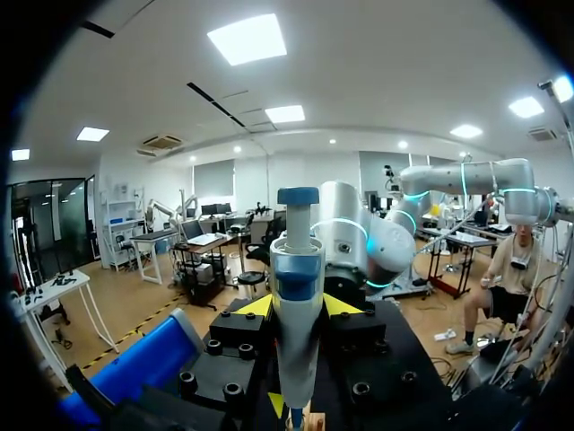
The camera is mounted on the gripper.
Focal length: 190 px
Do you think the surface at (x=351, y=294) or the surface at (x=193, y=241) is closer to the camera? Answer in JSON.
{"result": "surface at (x=351, y=294)"}
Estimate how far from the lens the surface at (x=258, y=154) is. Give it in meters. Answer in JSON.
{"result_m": 5.14}
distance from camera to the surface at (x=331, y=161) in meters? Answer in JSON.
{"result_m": 5.07}
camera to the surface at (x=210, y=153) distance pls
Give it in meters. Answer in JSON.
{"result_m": 4.32}
